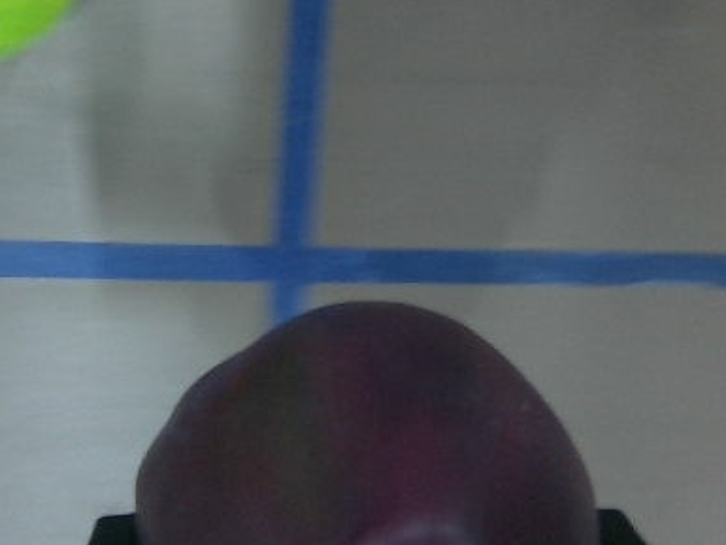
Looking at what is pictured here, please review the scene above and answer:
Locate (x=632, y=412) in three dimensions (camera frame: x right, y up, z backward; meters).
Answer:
(0.078, -0.040, -0.263)

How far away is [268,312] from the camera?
0.23 metres

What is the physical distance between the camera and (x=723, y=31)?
22.7 cm

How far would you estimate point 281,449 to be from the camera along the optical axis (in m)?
0.13

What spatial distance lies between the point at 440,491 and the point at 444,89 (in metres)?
0.12

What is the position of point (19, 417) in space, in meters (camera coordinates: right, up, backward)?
(-0.092, -0.039, -0.230)

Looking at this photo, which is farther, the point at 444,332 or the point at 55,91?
the point at 55,91

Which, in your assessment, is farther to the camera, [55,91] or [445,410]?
[55,91]

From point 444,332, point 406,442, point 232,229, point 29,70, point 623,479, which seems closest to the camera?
point 406,442

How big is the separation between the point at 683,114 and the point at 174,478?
16.5cm

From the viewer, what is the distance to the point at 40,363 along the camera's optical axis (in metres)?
0.23

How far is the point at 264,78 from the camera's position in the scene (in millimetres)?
211

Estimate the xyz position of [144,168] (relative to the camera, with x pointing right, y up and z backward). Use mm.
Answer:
(-54, 26, -213)

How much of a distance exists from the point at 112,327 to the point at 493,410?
123 mm

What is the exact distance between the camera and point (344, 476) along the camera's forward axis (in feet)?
0.41

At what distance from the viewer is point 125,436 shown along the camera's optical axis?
23.8 cm

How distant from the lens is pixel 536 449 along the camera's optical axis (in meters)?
0.14

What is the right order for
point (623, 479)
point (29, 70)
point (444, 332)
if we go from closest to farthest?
1. point (444, 332)
2. point (29, 70)
3. point (623, 479)

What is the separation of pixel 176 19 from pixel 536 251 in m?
0.11

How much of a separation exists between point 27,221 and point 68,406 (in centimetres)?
5.3

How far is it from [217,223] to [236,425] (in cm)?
9.4

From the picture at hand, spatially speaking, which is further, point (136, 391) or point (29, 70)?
point (136, 391)

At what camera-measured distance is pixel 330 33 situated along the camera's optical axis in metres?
0.21
